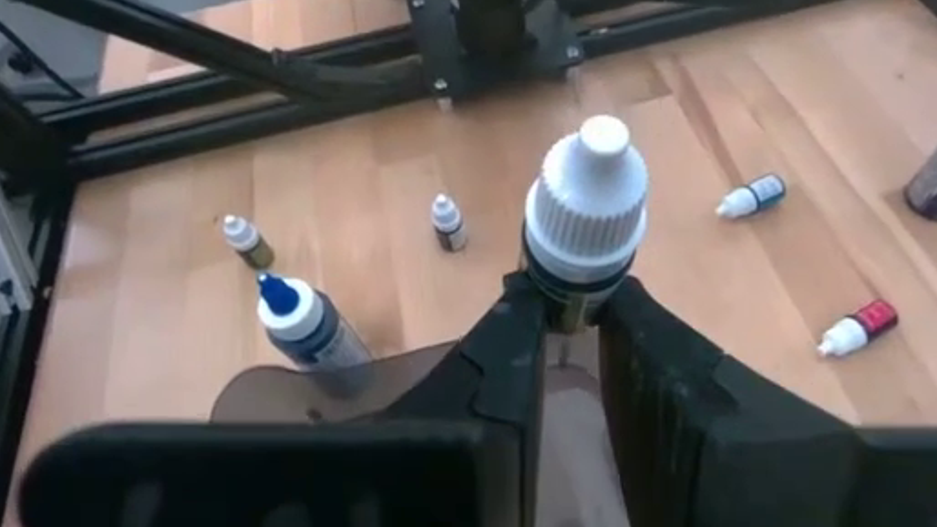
If this photo were converted to a disparity image with closer points shown lighter, which would be lighter, the white-capped bottle near (447, 212) or the cap near (587, 190)? The cap.
To bring the small bottle near (239, 230) to the middle of the view, should the image content be dragged right or left? Right.
From the camera's view, would pushing the small bottle near (239, 230) on its left side make it slide toward the cap near (587, 190)? Yes.
